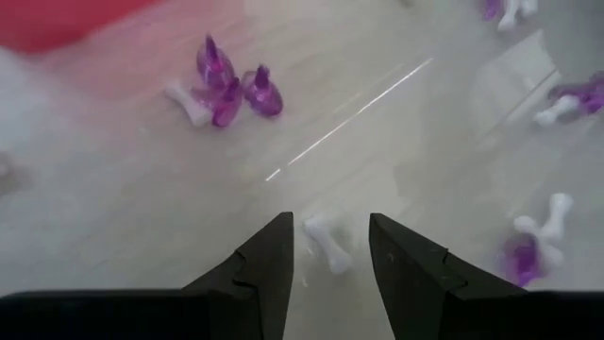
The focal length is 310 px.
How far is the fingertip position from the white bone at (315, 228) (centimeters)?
1.7 centimeters
